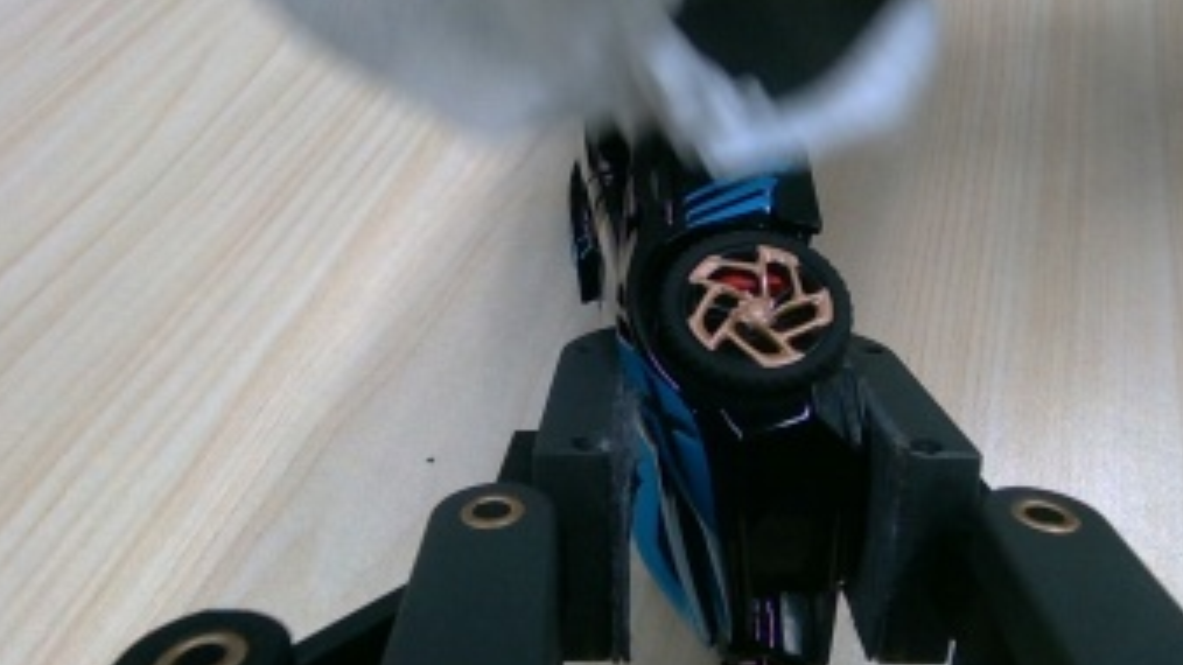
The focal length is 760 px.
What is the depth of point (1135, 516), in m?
0.138
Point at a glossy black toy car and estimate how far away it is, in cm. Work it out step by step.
Location: (694, 253)
Edge pixels: (638, 423), (844, 379)
Apparent size = √((844 − 638)² + (423 − 379)²) = 211 px
True size ≈ 2.3 cm
Depth = focal length × true size ÷ apparent size = 760 × 2.3 ÷ 211 = 8.3 cm
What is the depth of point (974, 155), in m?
0.193
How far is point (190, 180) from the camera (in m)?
0.200
